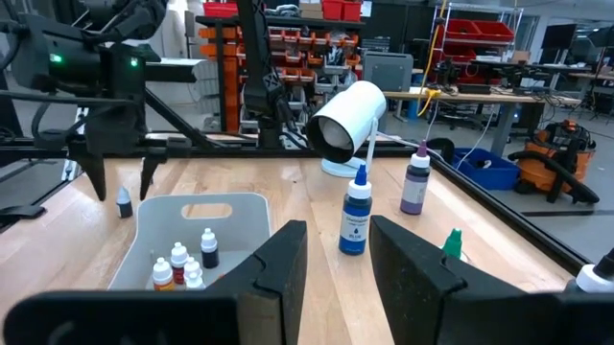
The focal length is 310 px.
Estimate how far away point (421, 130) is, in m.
3.31
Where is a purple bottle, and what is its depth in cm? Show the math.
Position in the image: (418, 171)
Opposite edges: (409, 214), (424, 140)
Span in the image = √((424 − 409)² + (214 − 140)²) = 76 px
True span ≈ 11.2 cm
Depth = focal length × true span ÷ span in the image = 310 × 11.2 ÷ 76 = 45.7 cm
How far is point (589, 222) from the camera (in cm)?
195.9
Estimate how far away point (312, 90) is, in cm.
210.4
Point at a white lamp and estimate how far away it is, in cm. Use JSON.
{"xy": [342, 125], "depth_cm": 51.6}
